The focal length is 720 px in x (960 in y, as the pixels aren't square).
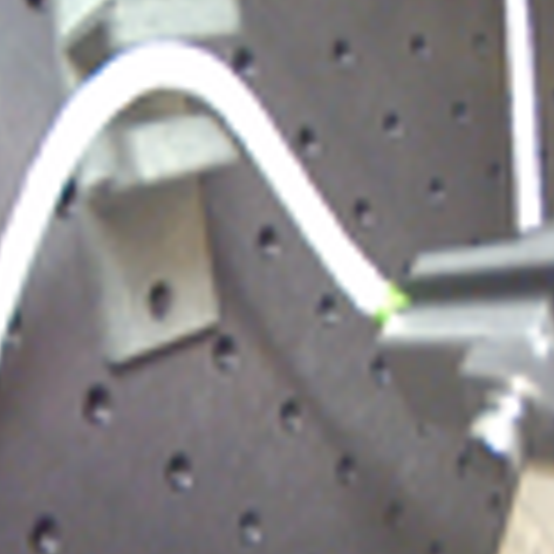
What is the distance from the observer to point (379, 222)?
208 millimetres

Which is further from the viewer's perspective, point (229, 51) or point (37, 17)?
point (229, 51)

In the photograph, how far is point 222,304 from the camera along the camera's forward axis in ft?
0.570

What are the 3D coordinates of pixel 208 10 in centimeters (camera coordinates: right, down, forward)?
(-1.3, -3.9, 13.7)

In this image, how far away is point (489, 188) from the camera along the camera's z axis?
0.242m

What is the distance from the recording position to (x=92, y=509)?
0.497ft

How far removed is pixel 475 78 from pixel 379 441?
0.101 meters

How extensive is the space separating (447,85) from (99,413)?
0.139 meters

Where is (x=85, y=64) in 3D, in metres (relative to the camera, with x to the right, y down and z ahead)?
(-0.041, -0.035, 0.149)

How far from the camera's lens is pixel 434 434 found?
0.222 meters

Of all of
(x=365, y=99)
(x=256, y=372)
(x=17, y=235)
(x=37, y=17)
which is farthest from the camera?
(x=365, y=99)

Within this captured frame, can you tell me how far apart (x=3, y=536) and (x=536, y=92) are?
22.3 cm

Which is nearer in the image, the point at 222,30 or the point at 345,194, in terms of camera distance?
the point at 222,30

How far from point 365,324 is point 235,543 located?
61 millimetres

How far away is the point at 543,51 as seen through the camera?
26.9 centimetres

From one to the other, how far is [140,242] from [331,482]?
76 millimetres

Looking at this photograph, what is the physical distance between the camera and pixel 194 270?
16.5 centimetres

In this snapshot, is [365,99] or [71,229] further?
[365,99]

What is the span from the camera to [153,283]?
0.159 metres

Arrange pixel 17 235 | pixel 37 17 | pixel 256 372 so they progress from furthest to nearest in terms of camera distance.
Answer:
pixel 256 372
pixel 37 17
pixel 17 235

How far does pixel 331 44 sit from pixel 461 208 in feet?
0.214

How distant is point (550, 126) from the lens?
0.271 metres

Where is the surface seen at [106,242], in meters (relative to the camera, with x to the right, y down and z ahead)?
(-0.037, -0.006, 0.152)
